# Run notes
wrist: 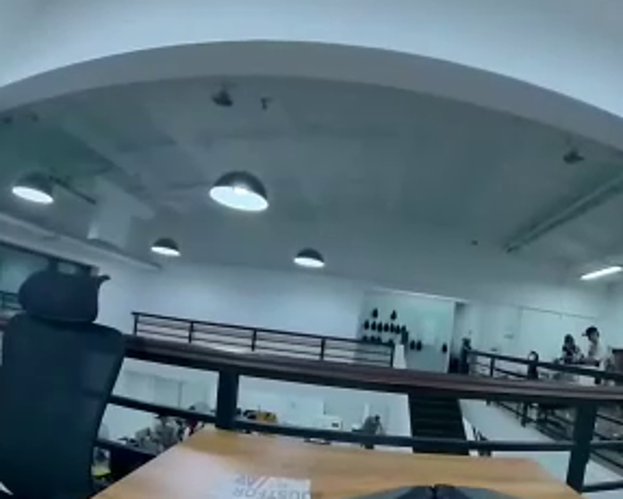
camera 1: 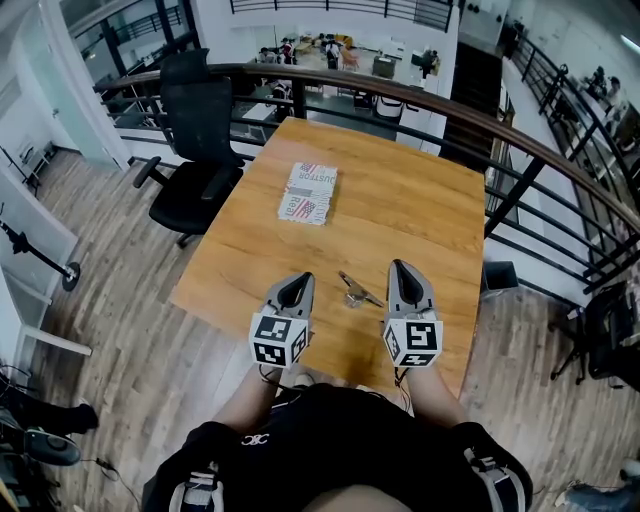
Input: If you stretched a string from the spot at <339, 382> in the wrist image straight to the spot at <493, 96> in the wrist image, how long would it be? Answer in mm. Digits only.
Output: 1434
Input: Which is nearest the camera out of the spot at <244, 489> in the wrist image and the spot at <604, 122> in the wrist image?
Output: spot at <244, 489> in the wrist image
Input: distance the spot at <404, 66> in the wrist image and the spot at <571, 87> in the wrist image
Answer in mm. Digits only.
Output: 779
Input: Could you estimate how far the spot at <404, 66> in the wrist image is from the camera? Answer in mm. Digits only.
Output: 1400
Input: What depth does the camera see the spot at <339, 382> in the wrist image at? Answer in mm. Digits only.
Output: 1048
